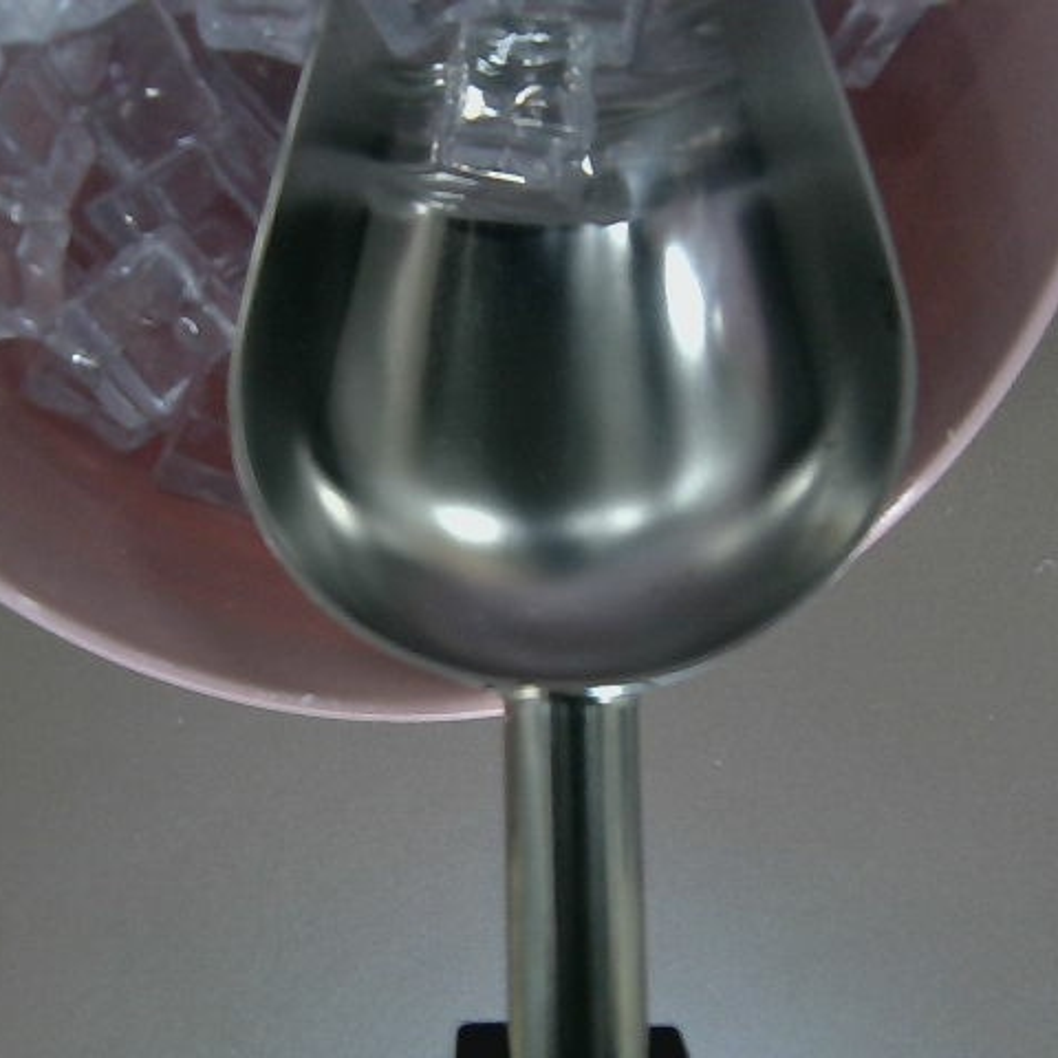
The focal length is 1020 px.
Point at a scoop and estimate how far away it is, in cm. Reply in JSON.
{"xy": [554, 446], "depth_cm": 15.5}
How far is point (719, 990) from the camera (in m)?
0.31
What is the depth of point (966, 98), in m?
0.17
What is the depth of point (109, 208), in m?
0.20
